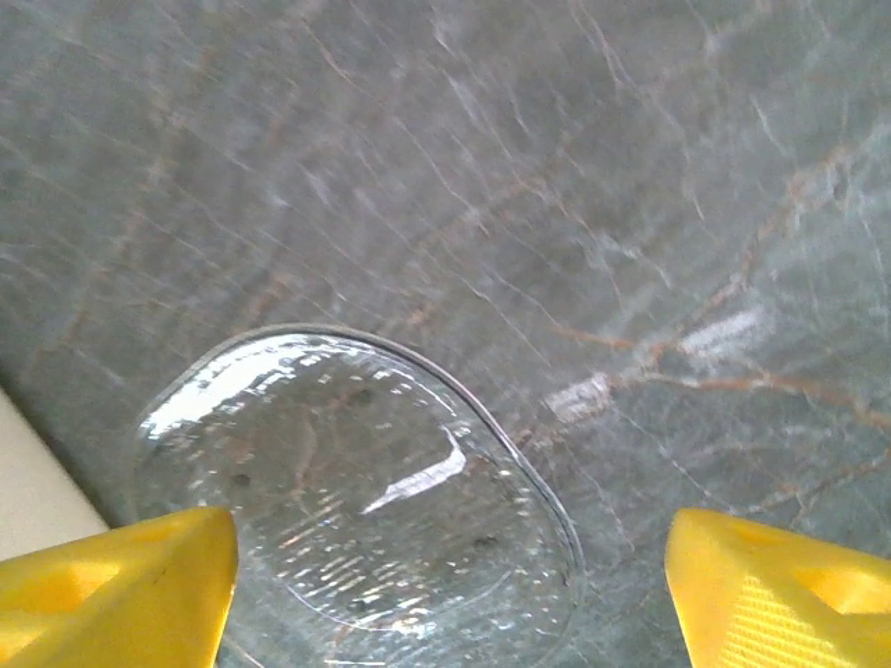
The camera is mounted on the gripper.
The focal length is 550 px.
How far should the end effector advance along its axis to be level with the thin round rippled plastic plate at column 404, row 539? 7.1 cm in the pointing direction.
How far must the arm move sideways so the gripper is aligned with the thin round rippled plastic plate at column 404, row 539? Around 1.7 cm left.
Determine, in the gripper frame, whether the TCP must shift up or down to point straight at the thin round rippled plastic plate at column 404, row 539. Move the gripper down.
